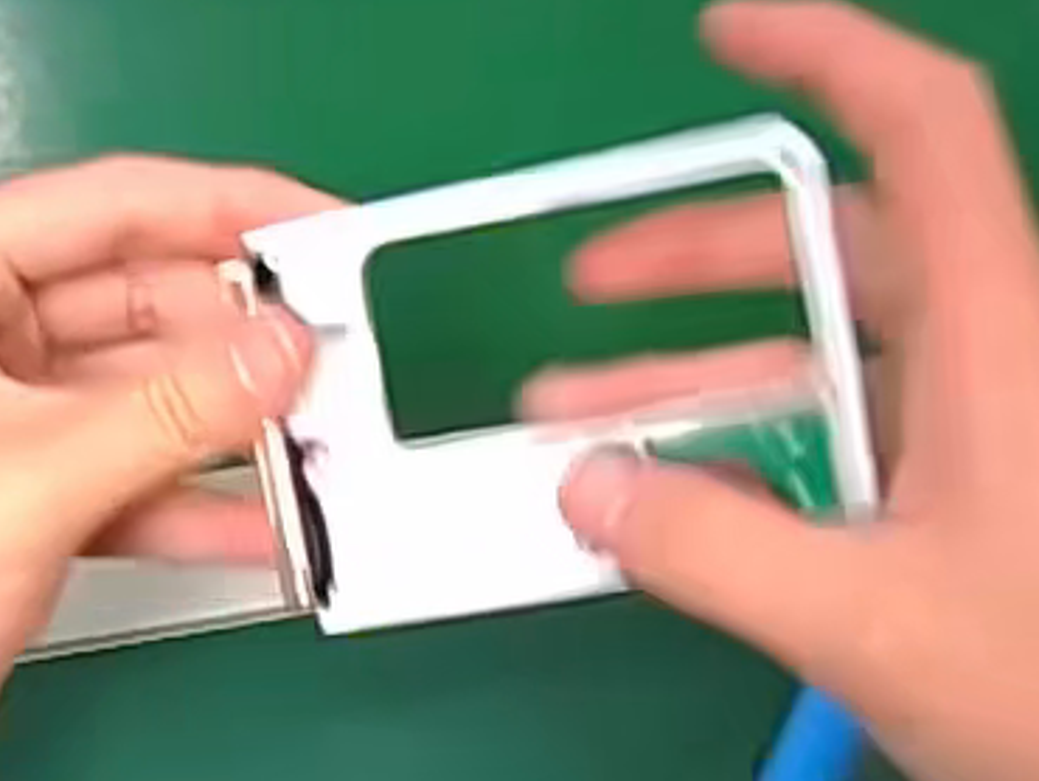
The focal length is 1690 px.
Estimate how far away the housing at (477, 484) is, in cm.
27.6
